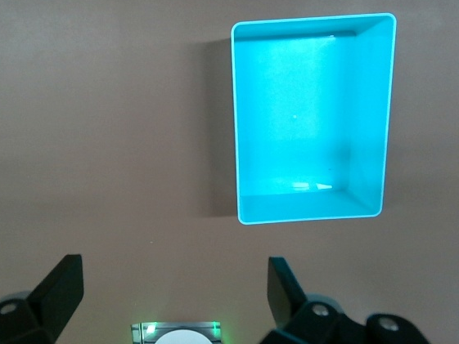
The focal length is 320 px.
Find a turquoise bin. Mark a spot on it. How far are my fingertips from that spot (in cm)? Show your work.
Where the fingertips would meet: pixel (178, 264), depth ≈ 16.4 cm
Turquoise bin: pixel (312, 78), depth ≈ 57.5 cm
Ahead = object depth - fingertip depth = 57.5 - 16.4 = 41.1 cm
Right of the fingertips ≈ 21.8 cm
Down from the fingertips ≈ -19.0 cm
Distance = √(ahead² + right² + down²) = √(41.1² + 21.8² + (-19.0)²) = 50.3 cm
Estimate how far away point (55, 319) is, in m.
0.121
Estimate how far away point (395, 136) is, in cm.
59.9
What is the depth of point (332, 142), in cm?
60.3
